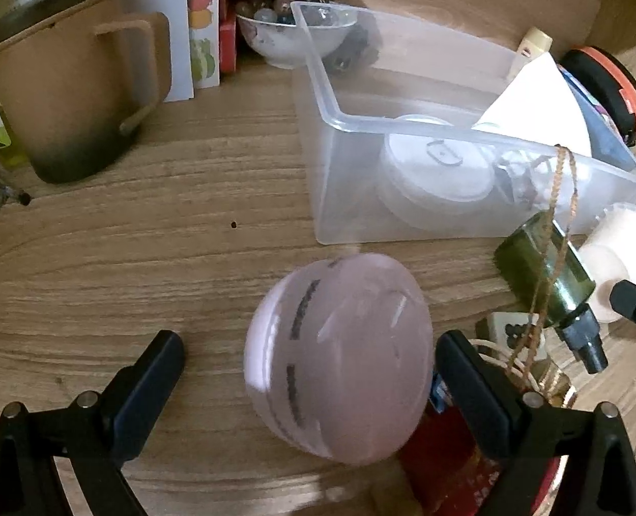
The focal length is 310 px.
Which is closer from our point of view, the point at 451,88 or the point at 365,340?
the point at 365,340

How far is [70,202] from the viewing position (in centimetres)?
14.0

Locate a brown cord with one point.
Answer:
[555,190]

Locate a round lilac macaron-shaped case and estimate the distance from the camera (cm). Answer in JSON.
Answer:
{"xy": [342, 360], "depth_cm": 7.7}

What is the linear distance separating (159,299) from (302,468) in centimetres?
9.1

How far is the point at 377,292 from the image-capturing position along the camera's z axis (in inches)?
3.51

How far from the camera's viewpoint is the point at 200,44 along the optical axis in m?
0.174

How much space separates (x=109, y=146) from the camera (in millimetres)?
146

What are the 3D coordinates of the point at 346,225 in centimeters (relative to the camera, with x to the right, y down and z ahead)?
(1.3, -1.4, 13.9)

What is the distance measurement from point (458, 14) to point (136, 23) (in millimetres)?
356

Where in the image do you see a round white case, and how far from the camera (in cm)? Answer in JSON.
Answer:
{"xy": [433, 172], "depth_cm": 11.0}

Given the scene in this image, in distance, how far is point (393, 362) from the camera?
8.5 cm

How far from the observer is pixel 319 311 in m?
0.081

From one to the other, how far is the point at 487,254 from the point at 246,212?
0.136m

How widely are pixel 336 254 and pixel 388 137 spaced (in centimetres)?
6.9

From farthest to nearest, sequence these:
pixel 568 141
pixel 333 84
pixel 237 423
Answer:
1. pixel 333 84
2. pixel 568 141
3. pixel 237 423

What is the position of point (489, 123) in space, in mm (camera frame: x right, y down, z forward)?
(112, -86, 168)

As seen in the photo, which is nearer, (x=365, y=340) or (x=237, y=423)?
(x=365, y=340)

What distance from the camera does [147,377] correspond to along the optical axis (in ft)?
0.258

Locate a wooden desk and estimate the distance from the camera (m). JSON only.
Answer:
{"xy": [118, 243], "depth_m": 0.133}

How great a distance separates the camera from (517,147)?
9.6 centimetres
